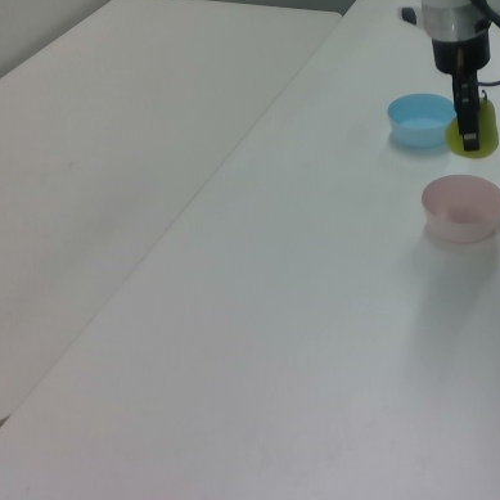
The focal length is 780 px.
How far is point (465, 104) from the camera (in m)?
1.03
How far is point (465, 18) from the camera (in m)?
0.98
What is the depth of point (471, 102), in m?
1.02
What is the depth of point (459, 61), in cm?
102.3
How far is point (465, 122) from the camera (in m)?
1.07
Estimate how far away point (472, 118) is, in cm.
104.3
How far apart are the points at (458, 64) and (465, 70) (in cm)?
1.3
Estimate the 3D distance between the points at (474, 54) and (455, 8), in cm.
7.7
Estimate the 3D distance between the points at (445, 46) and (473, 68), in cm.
4.9
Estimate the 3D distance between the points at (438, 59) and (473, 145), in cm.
13.6
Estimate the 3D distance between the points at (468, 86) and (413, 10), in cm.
12.4
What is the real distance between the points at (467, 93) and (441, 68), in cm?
4.8
